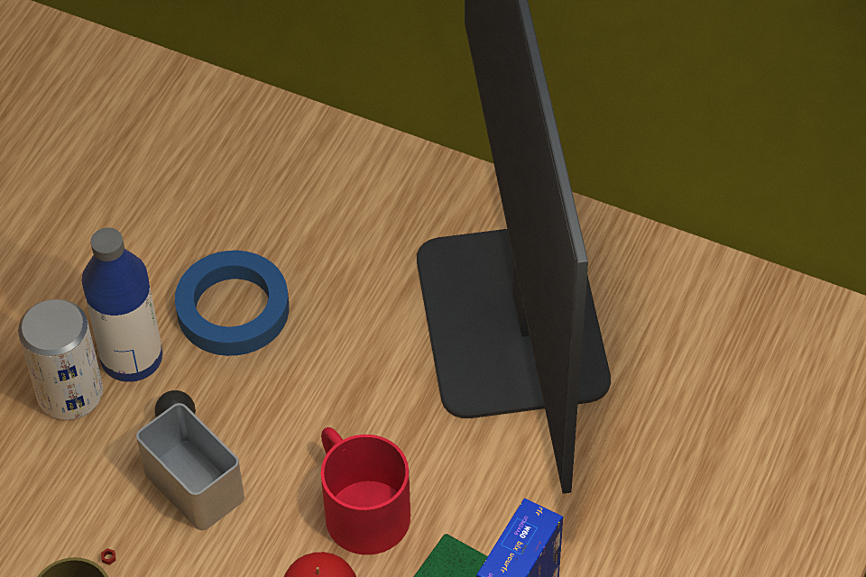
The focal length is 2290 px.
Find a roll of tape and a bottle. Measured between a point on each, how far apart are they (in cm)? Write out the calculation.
Roll of tape: at (237, 334), depth ≈ 228.7 cm
Bottle: at (121, 309), depth ≈ 218.3 cm
Gap in the image plane ≈ 10.5 cm
Depth gap = 228.7 - 218.3 = 10.4 cm
Total distance = √(gap in the image plane² + depth gap²) = √(10.5² + 10.4²) = 14.8 cm
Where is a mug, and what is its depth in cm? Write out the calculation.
Pixel: (364, 492)
Edge pixels: (365, 435), (365, 554)
Size in the image = 554 - 435 = 119 px
True size ≈ 11.3 cm
Distance = focal length × true size / size in the image = 2290 × 11.3 / 119 = 217.5 cm
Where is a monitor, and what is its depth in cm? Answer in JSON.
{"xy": [544, 251], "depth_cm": 195.2}
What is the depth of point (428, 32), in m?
3.558
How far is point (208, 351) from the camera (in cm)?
230.2
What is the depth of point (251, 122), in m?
2.477
